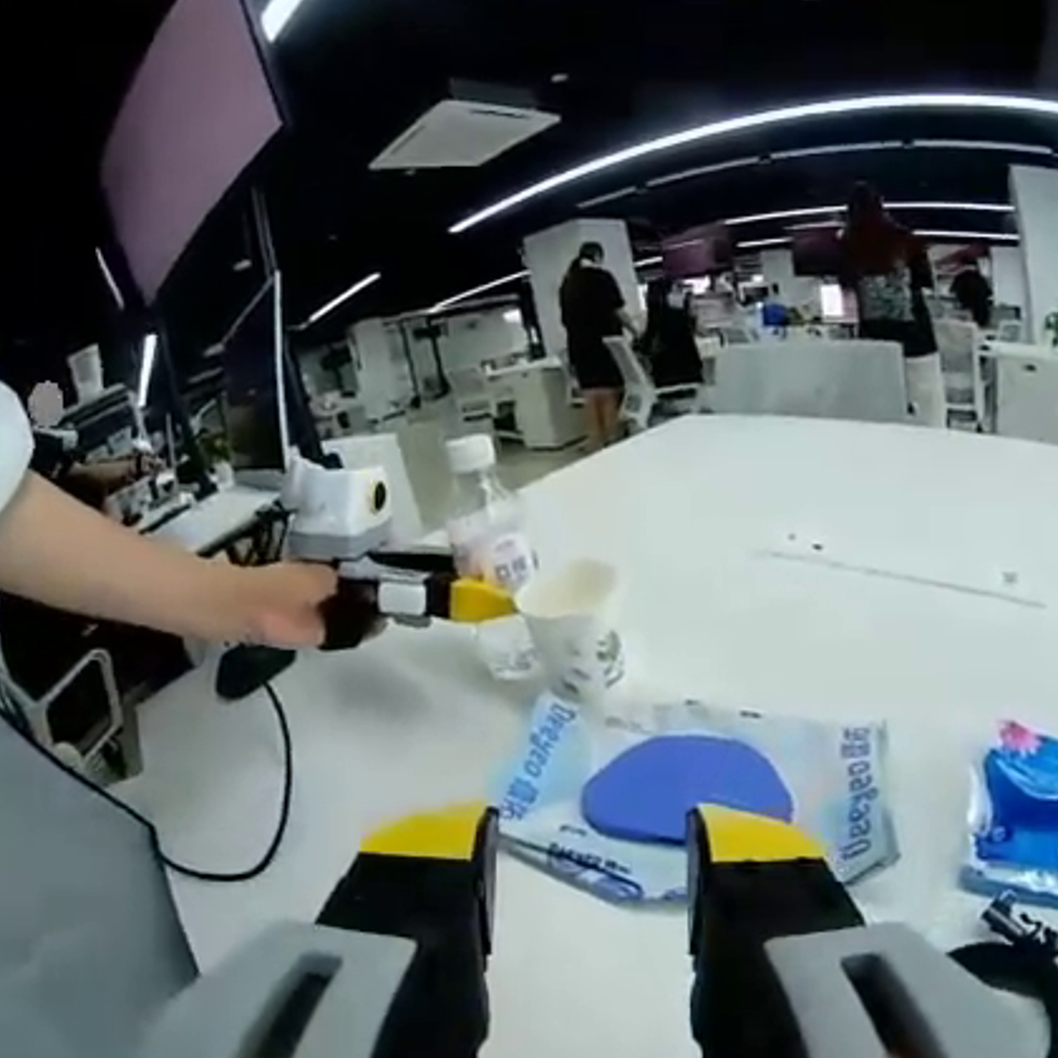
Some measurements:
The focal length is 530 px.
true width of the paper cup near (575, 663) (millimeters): 51
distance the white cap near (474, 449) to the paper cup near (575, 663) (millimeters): 155
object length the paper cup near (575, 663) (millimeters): 93
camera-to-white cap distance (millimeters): 341
